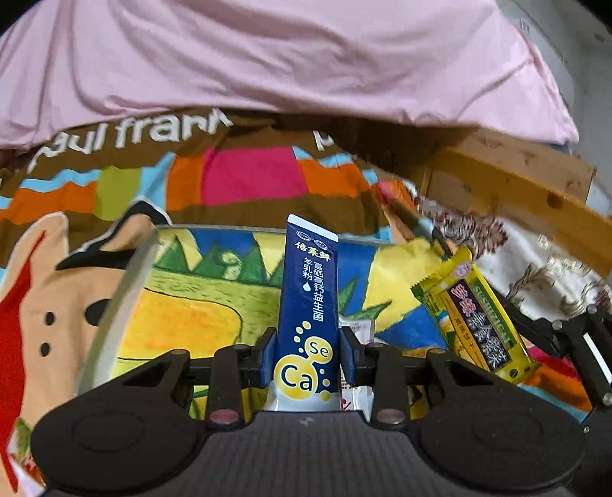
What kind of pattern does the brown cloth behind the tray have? It has bold patches of color, including orange, pink and blue, with large white lettering.
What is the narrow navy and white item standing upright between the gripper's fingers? A powder sachet
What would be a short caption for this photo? Gripper holding a sachet over a painted tray
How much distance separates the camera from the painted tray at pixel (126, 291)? 9.3 inches
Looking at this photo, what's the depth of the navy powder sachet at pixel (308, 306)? 6.0 inches
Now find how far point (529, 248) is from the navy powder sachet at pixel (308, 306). 13.0 inches
